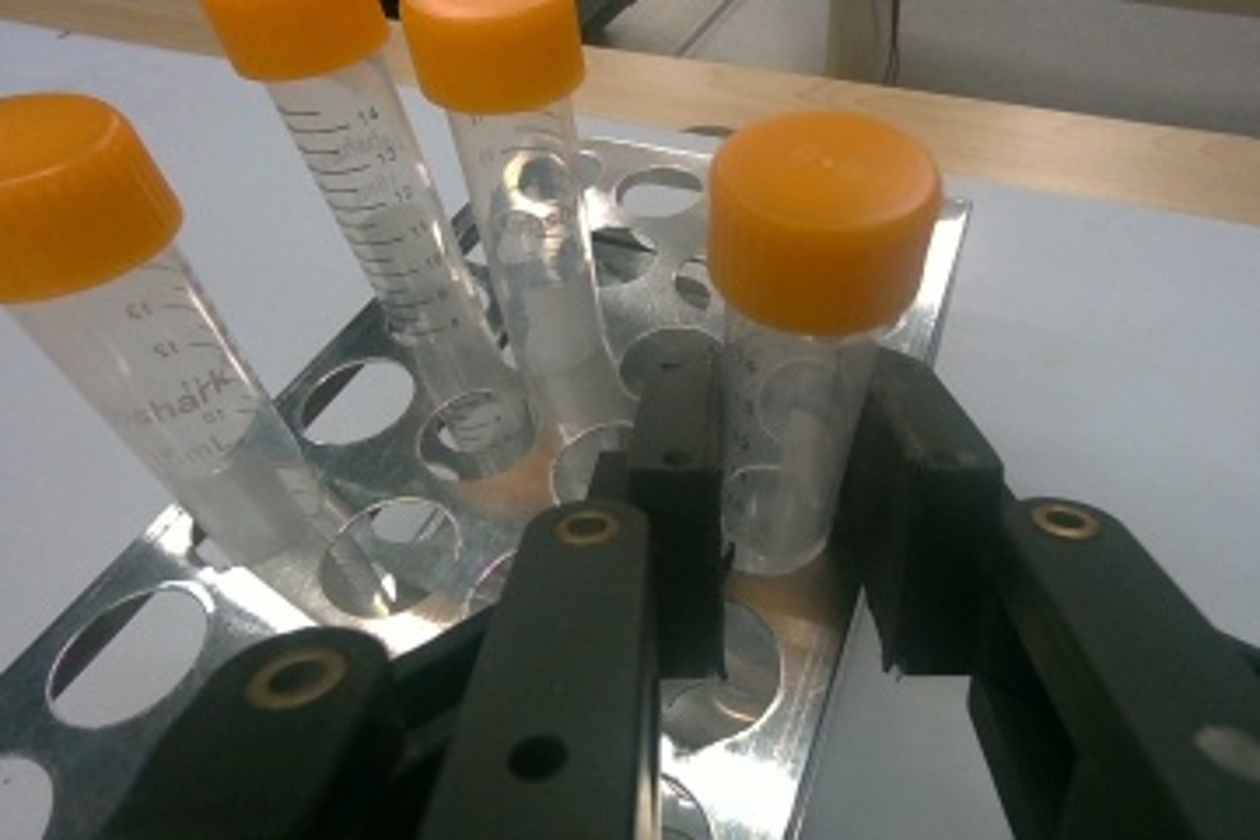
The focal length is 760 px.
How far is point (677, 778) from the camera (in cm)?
8.6
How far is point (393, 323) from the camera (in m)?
0.132
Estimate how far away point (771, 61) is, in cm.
180.7
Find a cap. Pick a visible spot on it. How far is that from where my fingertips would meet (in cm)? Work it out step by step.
Where the fingertips would meet: at (787, 464), depth ≈ 11.2 cm
Cap: at (82, 201), depth ≈ 7.1 cm
Forward = object depth - fingertip depth = 7.1 - 11.2 = -4.1 cm
Right of the fingertips ≈ -6.9 cm
Down from the fingertips ≈ -2.7 cm
Distance = √(forward² + right² + down²) = √((-4.1)² + (-6.9)² + (-2.7)²) = 8.5 cm
